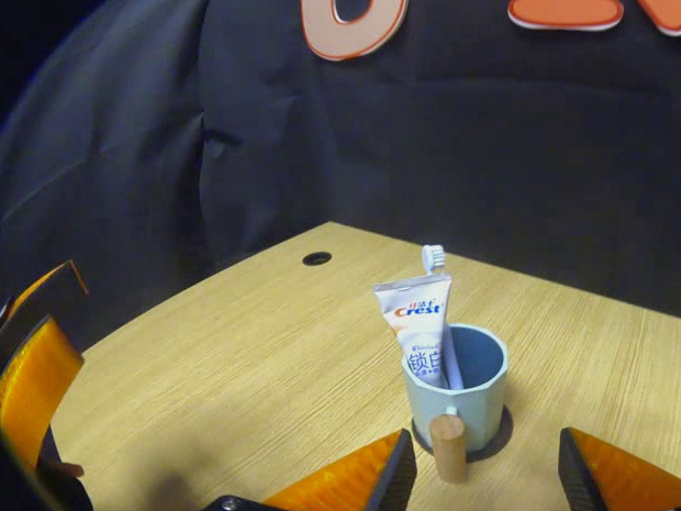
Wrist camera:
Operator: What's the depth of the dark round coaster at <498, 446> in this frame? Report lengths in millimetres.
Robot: 259 mm
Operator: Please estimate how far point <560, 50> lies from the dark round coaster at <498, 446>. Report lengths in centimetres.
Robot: 45.0 cm
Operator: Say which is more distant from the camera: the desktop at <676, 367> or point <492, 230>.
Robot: point <492, 230>
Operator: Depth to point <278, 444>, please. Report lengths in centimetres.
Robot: 33.8 cm
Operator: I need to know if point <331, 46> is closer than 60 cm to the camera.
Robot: yes
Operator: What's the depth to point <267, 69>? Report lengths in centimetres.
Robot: 57.4 cm
